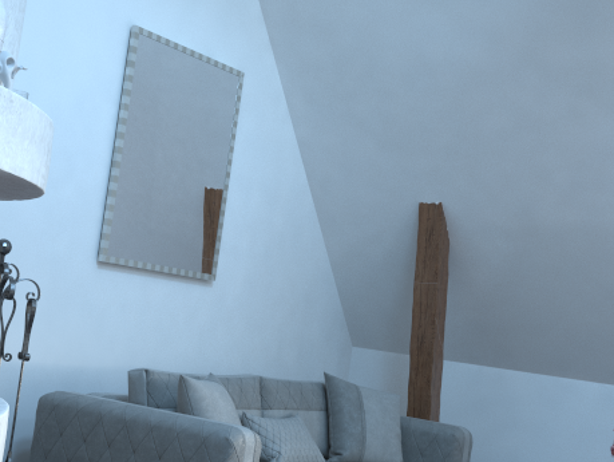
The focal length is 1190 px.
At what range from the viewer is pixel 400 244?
7336 millimetres

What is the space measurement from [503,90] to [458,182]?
2.30ft

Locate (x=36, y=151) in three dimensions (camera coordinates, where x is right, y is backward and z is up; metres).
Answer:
(-0.83, -3.60, 0.24)

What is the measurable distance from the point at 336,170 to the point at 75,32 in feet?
7.17

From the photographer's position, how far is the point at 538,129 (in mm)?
6399

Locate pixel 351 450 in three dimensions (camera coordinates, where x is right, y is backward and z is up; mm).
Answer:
(233, -6295, -1166)

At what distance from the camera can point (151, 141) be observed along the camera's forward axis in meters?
6.06

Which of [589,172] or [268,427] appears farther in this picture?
[589,172]

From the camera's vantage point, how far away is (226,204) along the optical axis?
264 inches

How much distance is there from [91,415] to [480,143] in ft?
9.11

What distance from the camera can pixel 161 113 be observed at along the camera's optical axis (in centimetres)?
610

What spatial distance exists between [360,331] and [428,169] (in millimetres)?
1502

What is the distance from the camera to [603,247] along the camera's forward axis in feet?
21.7

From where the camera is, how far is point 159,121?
6.10 metres

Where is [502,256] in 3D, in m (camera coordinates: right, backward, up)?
(1.14, -7.00, -0.15)

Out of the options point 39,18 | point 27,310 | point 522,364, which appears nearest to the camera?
point 27,310

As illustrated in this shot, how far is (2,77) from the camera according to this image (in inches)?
132

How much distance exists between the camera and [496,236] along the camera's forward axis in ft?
22.8

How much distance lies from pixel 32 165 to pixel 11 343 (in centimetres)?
201

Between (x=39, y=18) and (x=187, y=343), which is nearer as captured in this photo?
(x=39, y=18)

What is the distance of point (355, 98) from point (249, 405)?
2.00 metres

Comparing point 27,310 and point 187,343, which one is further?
point 187,343

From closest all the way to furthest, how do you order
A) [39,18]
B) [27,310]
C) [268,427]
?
[27,310], [39,18], [268,427]
